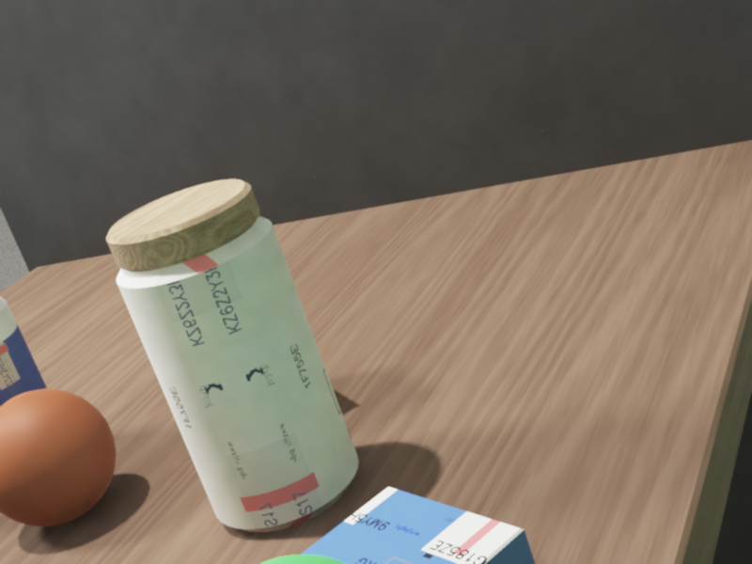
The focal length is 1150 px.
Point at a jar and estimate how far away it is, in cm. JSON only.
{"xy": [234, 354], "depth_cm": 46.1}
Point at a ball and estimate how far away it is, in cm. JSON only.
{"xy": [53, 457], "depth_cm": 53.2}
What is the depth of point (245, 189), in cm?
46.9
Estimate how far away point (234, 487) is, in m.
0.48
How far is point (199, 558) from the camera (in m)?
0.49
